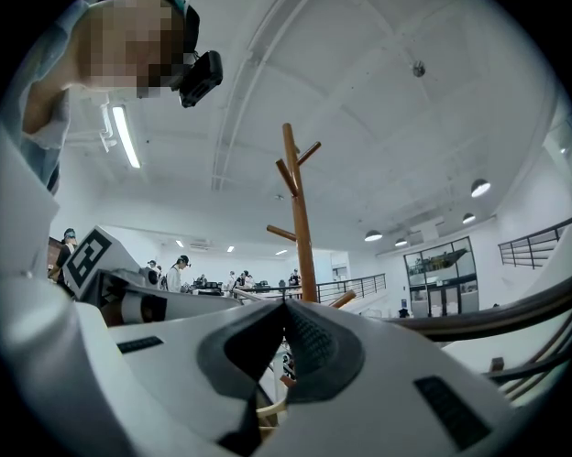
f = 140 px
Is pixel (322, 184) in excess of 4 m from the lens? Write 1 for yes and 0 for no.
0
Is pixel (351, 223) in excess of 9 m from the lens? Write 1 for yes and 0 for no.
0
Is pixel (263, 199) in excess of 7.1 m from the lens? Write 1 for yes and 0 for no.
0
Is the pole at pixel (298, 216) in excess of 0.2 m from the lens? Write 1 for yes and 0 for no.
1
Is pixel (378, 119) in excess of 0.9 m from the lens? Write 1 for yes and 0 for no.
1
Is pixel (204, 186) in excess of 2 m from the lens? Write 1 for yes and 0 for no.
1
